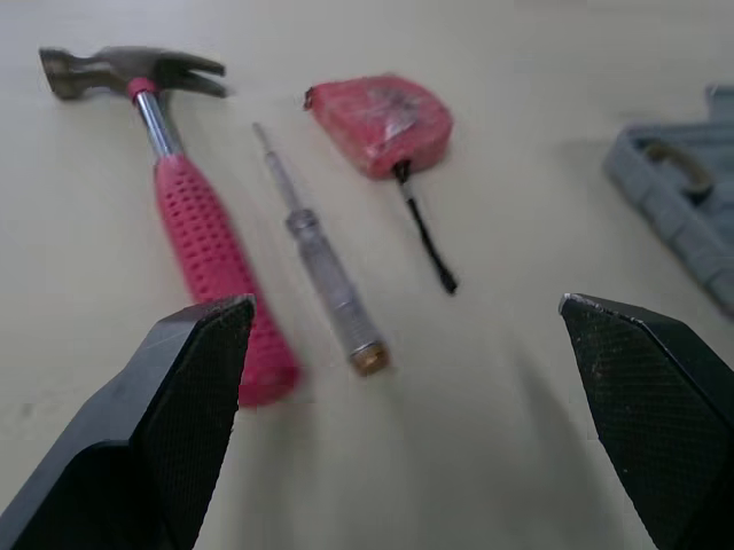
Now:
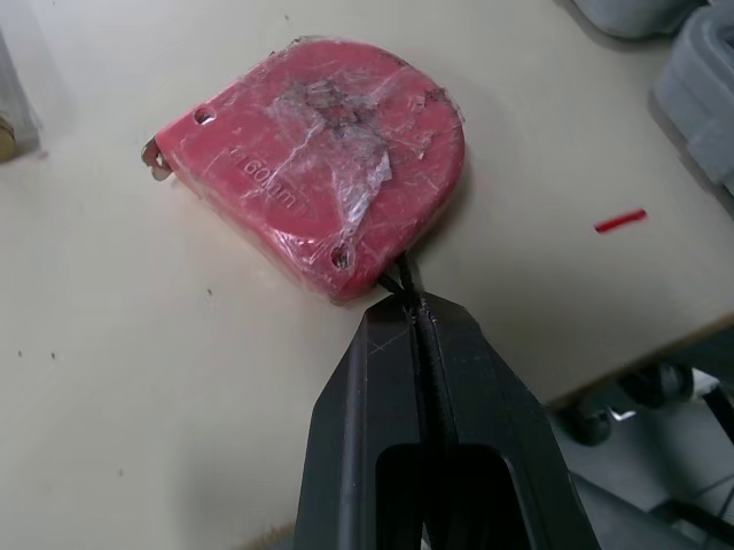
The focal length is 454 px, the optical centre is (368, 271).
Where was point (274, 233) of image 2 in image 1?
moved
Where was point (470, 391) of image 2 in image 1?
on the gripper
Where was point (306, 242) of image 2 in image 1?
moved
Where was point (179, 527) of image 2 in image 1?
out of view
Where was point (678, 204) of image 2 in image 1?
out of view
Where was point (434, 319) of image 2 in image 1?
on the gripper
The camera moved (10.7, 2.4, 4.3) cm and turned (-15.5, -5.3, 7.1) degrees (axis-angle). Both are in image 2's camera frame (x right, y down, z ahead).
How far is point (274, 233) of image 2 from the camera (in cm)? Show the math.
Match in image 1: it moved, so can't triangulate
Estimated depth ≈ 9.1 cm
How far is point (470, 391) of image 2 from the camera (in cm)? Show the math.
Match in image 1: it moves with the camera, so can't triangulate
Estimated depth ≈ 6.3 cm
